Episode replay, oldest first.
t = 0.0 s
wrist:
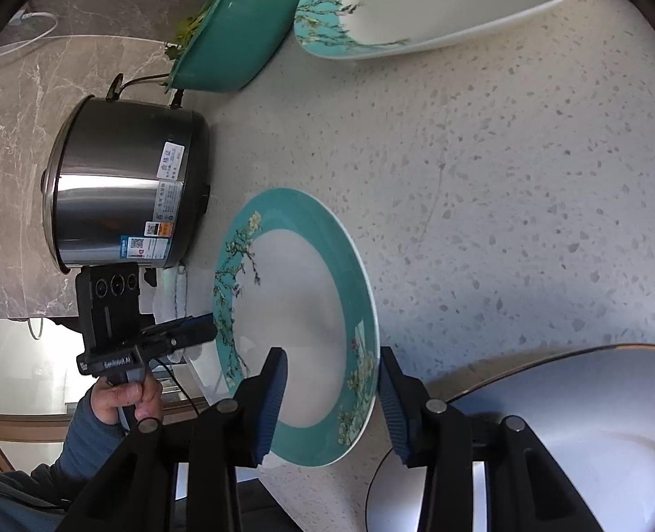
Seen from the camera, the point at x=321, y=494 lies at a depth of 14.0 cm.
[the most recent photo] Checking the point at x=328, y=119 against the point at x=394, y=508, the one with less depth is the point at x=394, y=508.
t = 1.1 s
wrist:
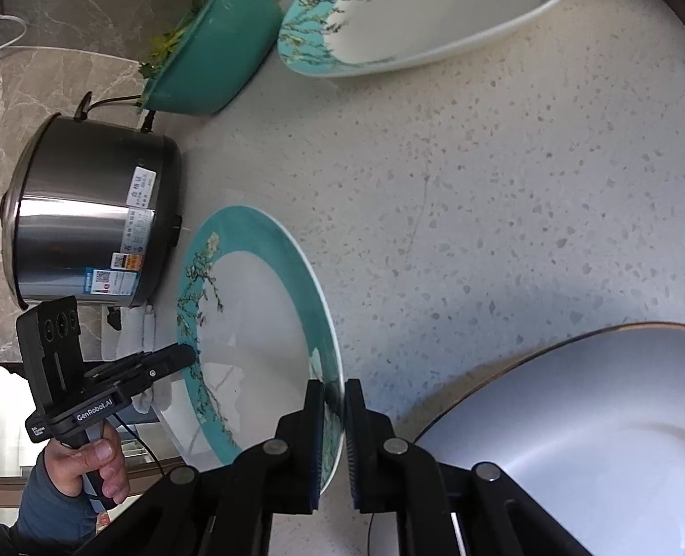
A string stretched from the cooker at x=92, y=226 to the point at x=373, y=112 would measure 25.7 cm.
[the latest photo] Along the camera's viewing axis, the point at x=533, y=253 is 8.3 cm out.
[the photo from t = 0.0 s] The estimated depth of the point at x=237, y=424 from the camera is 7.0 cm.
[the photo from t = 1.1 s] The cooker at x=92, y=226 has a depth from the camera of 20.7 cm.
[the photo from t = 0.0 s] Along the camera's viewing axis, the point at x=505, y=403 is 6.7 cm out.
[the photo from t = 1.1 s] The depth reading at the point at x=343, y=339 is 12.7 cm.
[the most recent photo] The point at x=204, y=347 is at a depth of 21.4 cm.
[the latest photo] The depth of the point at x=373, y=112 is 13.1 cm.
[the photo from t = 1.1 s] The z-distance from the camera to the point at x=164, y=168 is 26.2 cm.
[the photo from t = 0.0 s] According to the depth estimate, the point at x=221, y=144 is 26.8 cm from the camera.
